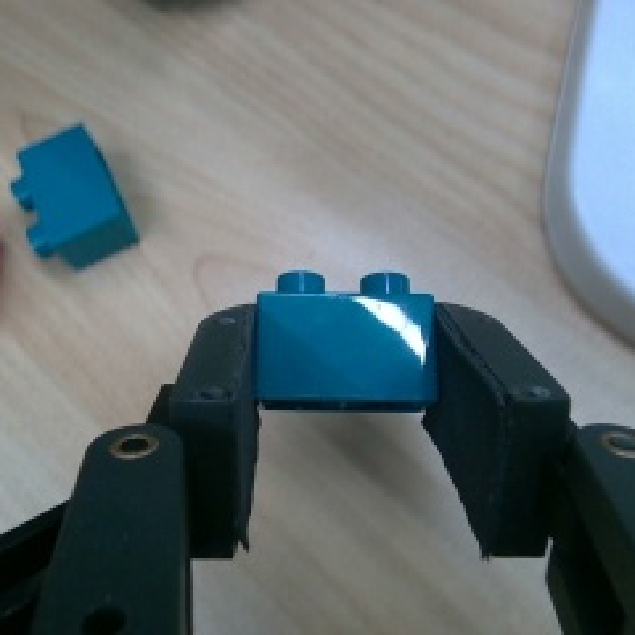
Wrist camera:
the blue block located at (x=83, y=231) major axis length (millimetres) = 34
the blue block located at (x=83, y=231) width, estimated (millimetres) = 20
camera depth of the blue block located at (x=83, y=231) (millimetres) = 140
